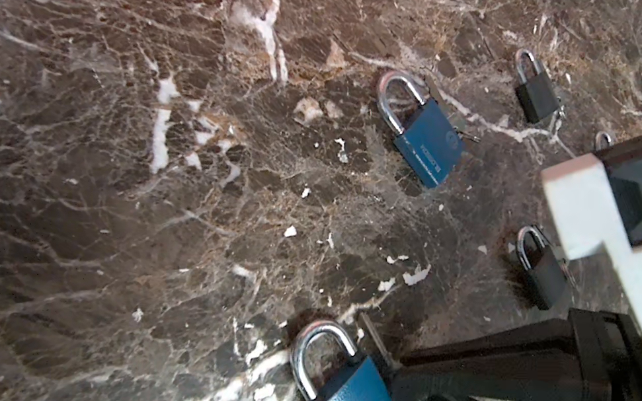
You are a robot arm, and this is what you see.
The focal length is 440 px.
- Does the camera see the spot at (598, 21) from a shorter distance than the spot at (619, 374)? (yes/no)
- no
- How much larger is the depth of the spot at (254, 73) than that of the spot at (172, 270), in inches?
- 1.3 inches
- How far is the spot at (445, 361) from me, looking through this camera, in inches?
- 7.6 inches
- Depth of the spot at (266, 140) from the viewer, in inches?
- 8.4 inches
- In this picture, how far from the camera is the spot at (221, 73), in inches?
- 8.2 inches
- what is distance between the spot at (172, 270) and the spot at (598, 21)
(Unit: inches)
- 16.8 inches
